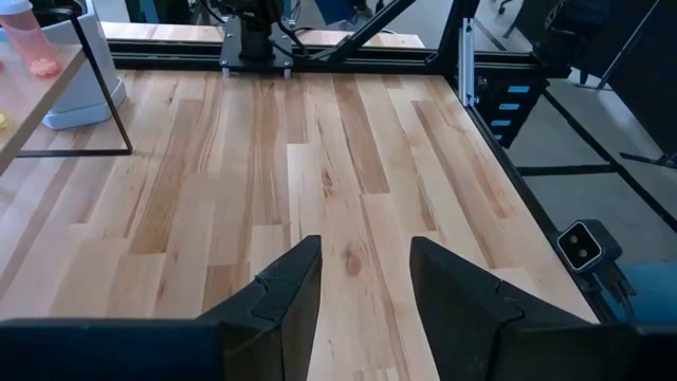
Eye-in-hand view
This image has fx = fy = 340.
Does the pink bottle located at (19, 24) appear on the left or right relative to the tool tip? -> Left for the pink bottle located at (19, 24).
Quick check: fingertips to the pink bottle located at (19, 24), along the approach axis, how far? -> Approximately 21.0 centimetres.
Does the hand have to go higher or lower in its camera image to point at the pink bottle located at (19, 24)? -> Up, as the camera sees it.
